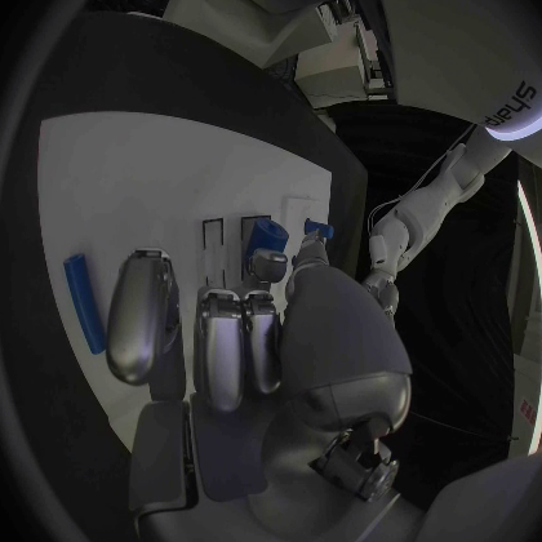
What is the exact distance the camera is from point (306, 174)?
24.3 centimetres

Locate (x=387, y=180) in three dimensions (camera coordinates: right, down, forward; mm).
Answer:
(746, -470, 910)

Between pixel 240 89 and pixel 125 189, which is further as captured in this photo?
pixel 240 89

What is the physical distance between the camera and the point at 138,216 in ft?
0.338

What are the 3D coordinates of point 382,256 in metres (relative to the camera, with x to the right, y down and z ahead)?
(0.249, -0.027, 0.340)

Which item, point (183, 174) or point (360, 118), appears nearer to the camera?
point (183, 174)

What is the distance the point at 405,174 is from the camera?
834 millimetres

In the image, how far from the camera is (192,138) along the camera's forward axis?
118mm

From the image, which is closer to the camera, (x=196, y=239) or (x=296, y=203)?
(x=196, y=239)

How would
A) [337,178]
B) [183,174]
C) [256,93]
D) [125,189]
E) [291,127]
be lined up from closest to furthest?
[125,189] → [183,174] → [256,93] → [291,127] → [337,178]

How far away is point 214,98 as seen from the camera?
0.396ft

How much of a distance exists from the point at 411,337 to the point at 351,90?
1372 millimetres

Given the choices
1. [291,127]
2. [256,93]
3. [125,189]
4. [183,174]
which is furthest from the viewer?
[291,127]

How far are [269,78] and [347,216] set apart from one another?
13.31 inches

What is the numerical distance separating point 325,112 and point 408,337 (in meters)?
1.409

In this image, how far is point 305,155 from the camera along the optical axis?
0.757ft

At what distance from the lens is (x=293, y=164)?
215mm

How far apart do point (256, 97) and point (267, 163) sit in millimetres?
61

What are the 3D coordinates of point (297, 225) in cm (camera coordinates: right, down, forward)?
(3.7, -5.2, 24.0)

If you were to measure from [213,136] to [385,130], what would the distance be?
4.292 ft

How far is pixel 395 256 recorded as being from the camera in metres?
0.342

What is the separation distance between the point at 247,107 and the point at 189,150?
7.4cm

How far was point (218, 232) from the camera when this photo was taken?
0.494 feet
